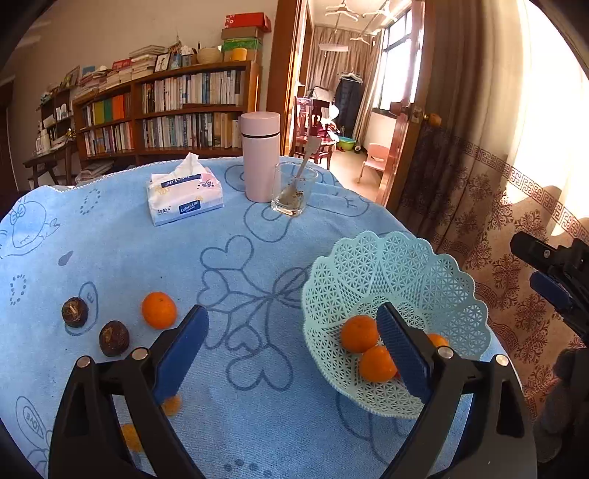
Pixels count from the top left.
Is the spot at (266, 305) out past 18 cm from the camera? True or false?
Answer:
True
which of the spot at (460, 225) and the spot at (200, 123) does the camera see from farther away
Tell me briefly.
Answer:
Farther: the spot at (200, 123)
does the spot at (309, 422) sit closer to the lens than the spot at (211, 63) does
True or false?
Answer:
True
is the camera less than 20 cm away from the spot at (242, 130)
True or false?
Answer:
False
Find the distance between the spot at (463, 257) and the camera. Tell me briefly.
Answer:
Estimated at 73.4 cm.
